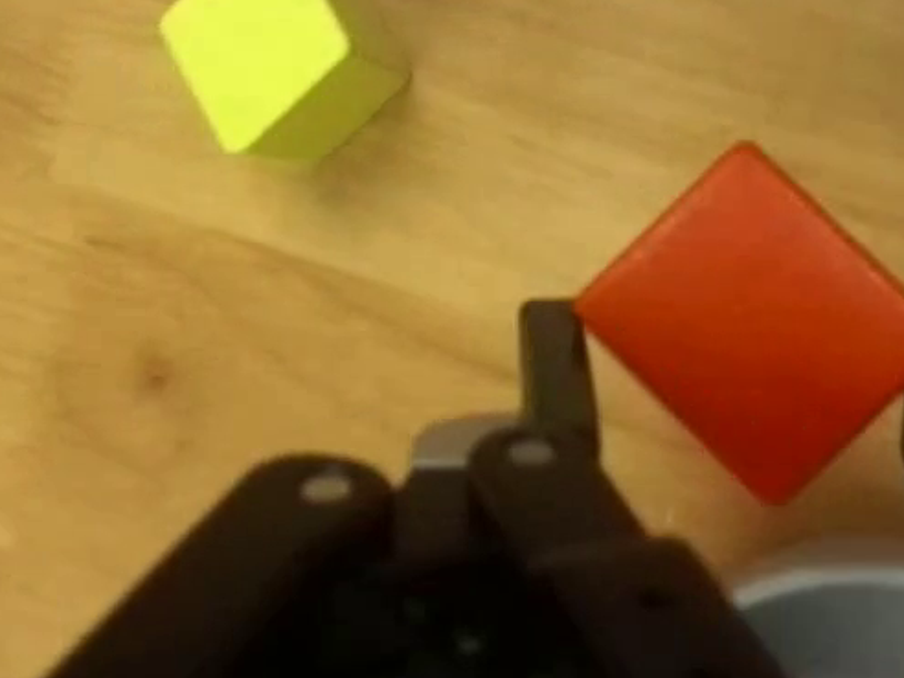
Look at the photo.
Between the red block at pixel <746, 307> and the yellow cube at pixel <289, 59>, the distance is 10.4 centimeters.
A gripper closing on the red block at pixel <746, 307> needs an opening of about 3.2 centimeters.
